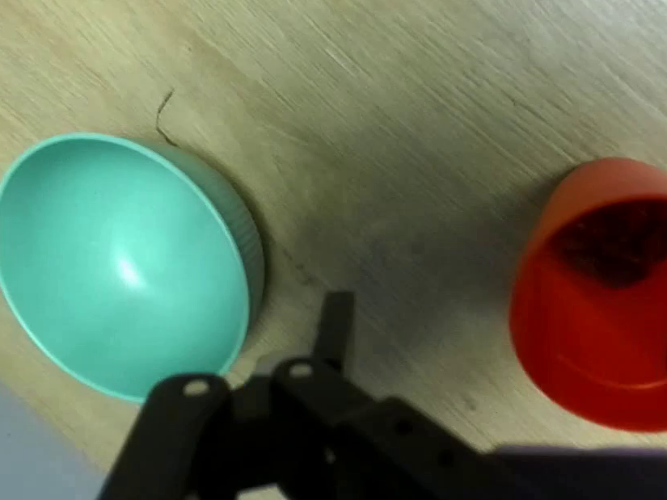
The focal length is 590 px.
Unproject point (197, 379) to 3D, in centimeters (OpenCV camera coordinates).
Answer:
(-2.5, 2.4, 11.2)

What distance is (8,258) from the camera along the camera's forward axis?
342 millimetres

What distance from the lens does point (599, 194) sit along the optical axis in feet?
0.612

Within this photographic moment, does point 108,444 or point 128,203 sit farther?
point 108,444

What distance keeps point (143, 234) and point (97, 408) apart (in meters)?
0.155

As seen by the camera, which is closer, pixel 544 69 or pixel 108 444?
pixel 544 69

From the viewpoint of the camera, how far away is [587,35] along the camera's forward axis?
0.266 meters

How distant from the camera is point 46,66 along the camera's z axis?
368mm

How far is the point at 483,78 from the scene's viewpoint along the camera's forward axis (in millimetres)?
287

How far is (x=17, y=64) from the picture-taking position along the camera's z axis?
0.374 m

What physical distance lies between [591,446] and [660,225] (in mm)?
147

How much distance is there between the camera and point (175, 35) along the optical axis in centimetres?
33.4

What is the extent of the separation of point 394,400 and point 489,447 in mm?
285

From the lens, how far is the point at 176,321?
37.5 centimetres

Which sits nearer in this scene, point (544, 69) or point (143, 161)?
point (544, 69)

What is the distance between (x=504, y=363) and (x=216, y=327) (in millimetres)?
170

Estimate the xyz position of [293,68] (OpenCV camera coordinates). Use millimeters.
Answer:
(-21, -96, 318)

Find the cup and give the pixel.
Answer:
(588, 188)

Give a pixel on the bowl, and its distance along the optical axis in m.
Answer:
[119,269], 0.381 m
